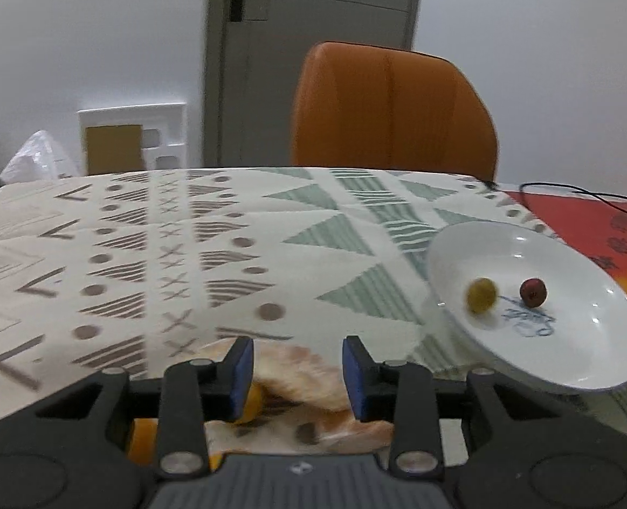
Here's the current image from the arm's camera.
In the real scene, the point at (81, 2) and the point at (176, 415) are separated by 1689 millimeters, point to point.
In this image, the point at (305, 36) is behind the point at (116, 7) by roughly 265 millimeters.
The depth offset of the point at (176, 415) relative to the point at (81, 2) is -1051 millimeters.
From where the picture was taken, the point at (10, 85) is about 1193 millimeters away.
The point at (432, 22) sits 1396 millimeters from the camera.
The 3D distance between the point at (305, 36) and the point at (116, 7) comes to 772 millimeters.
